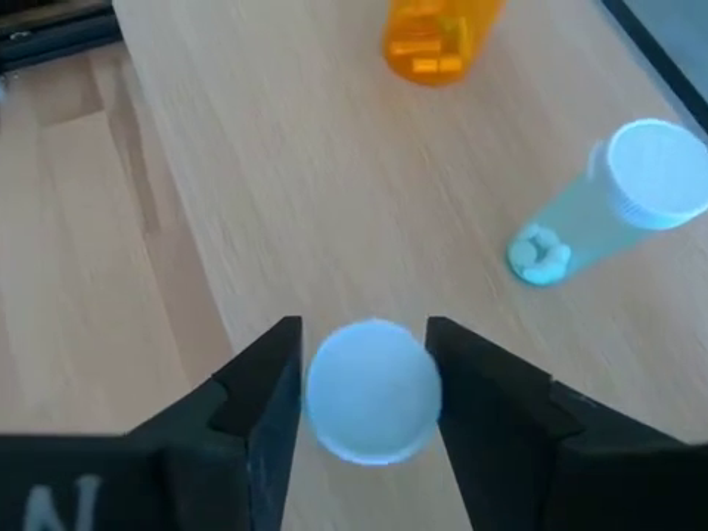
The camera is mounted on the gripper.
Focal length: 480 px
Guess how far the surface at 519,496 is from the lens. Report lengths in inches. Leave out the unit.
2.8
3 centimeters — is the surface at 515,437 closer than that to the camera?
No.
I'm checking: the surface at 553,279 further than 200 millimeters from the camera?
No.
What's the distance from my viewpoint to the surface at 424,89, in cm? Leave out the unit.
19.5
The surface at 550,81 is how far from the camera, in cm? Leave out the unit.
20.1
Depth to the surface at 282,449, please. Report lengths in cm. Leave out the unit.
8.3
